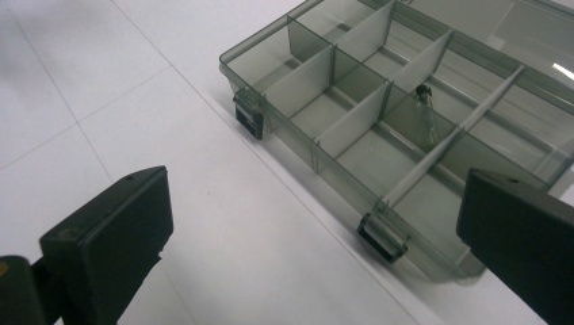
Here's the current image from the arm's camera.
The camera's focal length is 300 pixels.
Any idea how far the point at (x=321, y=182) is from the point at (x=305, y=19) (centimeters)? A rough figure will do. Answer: 14 centimeters.
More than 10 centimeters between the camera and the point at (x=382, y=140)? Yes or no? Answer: Yes.
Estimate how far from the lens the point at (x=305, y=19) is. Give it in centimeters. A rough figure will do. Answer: 24 centimeters.
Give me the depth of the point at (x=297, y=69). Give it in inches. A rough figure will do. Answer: 8 inches.
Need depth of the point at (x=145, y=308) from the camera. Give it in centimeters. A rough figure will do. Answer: 17 centimeters.
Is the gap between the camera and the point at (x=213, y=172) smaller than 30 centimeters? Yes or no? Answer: Yes.
